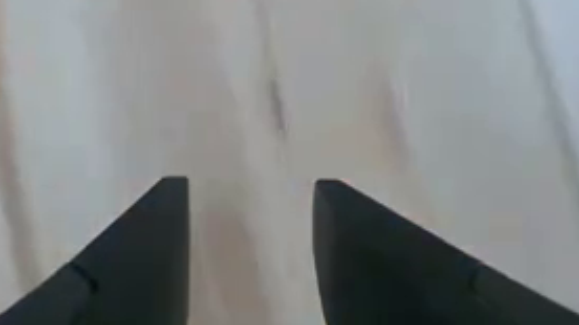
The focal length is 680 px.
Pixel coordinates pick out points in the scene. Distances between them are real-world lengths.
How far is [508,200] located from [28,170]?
15.4cm

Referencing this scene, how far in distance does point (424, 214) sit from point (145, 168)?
89 millimetres

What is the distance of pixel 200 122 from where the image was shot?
0.729 ft

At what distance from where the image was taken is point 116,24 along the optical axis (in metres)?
0.226

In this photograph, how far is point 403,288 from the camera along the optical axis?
0.249ft

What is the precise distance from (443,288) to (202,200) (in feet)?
0.505

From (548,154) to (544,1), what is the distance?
0.146 ft

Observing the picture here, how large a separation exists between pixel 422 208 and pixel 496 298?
0.141m

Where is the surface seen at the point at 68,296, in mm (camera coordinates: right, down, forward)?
(-22, 13, 66)

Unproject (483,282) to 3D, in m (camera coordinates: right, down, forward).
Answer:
(0.020, 0.012, 0.077)

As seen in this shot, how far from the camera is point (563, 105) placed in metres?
0.208

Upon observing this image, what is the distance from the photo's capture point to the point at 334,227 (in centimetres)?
9.6

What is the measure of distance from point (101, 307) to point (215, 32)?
0.167 meters

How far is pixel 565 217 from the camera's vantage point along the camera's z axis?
0.208m

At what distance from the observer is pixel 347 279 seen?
9.3 cm

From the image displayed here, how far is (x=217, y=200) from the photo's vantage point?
22.1 centimetres

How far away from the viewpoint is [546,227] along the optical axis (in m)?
0.208

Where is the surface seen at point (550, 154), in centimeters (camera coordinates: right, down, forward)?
(7.3, -0.3, 20.8)
